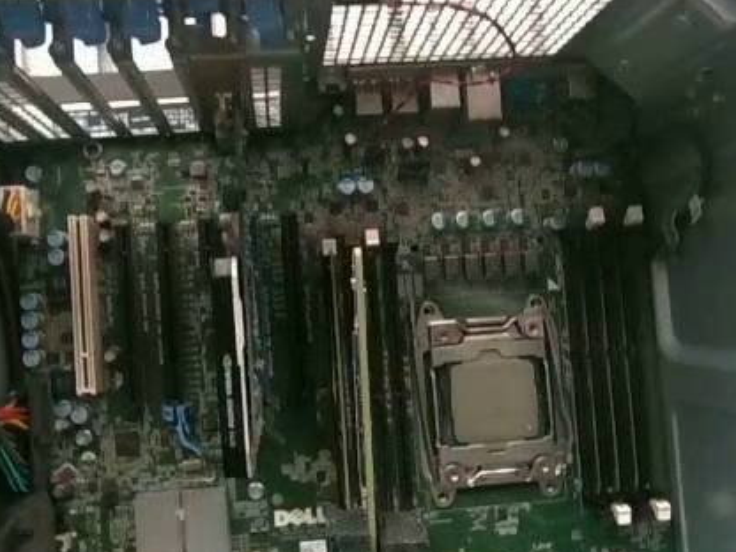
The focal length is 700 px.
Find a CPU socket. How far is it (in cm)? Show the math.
Position in the image: (494, 425)
Edge pixels: (482, 319), (498, 484)
Apparent size = √((498 − 482)² + (484 − 319)²) = 166 px
Real size ≈ 8.3 cm
Distance = focal length × real size ÷ apparent size = 700 × 8.3 ÷ 166 = 35.0 cm
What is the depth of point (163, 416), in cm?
33.5
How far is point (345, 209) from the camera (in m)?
0.357
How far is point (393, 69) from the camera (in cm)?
33.0
